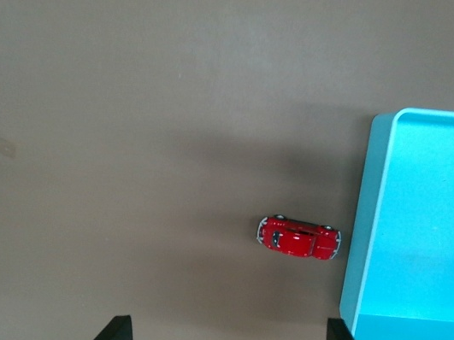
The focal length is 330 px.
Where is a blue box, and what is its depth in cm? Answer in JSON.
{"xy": [433, 296], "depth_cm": 49.7}
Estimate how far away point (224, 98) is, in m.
0.424
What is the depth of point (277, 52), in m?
0.405
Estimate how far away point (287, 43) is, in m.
0.401
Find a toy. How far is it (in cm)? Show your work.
Location: (291, 237)
Edge pixels: (258, 229), (338, 247)
Span in the image = sqrt((338 - 258)^2 + (247 - 229)^2) = 82 px
True span: about 11.4 cm
Depth = focal length * true span / span in the image = 330 * 11.4 / 82 = 45.9 cm
